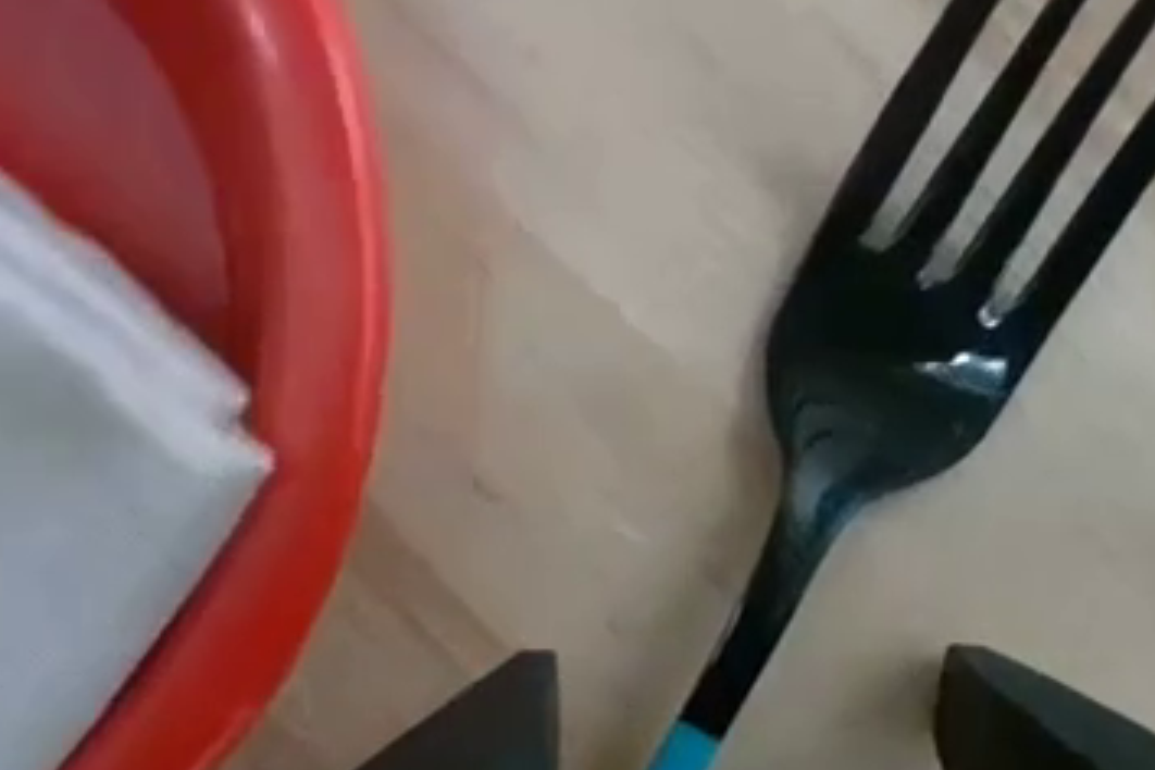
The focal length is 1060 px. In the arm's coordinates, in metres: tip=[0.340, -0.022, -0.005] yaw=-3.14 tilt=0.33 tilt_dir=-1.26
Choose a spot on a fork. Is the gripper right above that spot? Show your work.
Fork: pixel (908, 393)
Where the gripper would land: (748, 689)
Error right in the picture ≈ 0.016 m
Error up in the picture ≈ 0.030 m
Picture right, in the arm's axes = (cos(yaw), sin(yaw)) = (cos(-3.14), sin(-3.14)) = (-1.000, -0.002)
Picture up, in the arm's axes = (-sin(yaw), cos(yaw)) = (0.002, -1.000)
Move = error right · picture right + error up · picture up = 0.016 · (-1.000, -0.002) + 0.030 · (0.002, -1.000) = (-0.016, -0.030) m
New position = tip + move = (0.340, -0.022) + (-0.016, -0.030) = (0.324, -0.052) m
Length of the move = √((-0.016)² + (-0.030)²) = 0.034 m
Lined up (within 0.02 m)? 0.034 ≥ 0.02, so no
